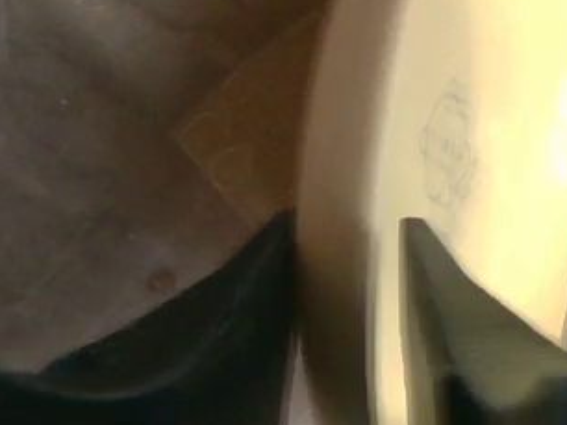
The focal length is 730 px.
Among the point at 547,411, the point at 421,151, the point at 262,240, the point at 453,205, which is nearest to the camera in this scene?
the point at 547,411

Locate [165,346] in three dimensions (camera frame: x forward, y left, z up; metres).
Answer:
(0.087, 0.013, -0.015)

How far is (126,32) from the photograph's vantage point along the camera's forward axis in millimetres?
191

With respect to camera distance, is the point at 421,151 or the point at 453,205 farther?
the point at 453,205

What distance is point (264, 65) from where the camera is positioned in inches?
8.34

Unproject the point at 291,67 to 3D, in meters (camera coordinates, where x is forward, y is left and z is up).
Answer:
(0.216, -0.003, 0.043)

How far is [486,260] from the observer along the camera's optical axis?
24.8cm

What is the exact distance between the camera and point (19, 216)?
0.648 ft

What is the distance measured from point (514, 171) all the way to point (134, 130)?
0.132 m

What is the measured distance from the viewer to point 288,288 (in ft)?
0.446

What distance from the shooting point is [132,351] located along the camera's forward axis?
85 millimetres

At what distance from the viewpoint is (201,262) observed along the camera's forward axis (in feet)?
0.750

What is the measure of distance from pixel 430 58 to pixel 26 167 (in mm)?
112

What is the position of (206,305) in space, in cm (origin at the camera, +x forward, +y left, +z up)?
(10.1, 1.0, -1.2)

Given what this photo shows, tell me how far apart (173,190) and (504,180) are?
11.5 cm

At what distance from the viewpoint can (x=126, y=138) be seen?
0.202m

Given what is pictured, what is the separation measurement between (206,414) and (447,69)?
148 millimetres

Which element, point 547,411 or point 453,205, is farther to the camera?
point 453,205

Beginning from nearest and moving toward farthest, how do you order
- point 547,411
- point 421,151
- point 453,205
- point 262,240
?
1. point 547,411
2. point 262,240
3. point 421,151
4. point 453,205

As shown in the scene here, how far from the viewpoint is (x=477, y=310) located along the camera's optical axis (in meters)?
0.093

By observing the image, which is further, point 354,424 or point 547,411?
point 354,424

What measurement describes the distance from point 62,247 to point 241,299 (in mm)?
113

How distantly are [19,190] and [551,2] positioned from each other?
0.571ft
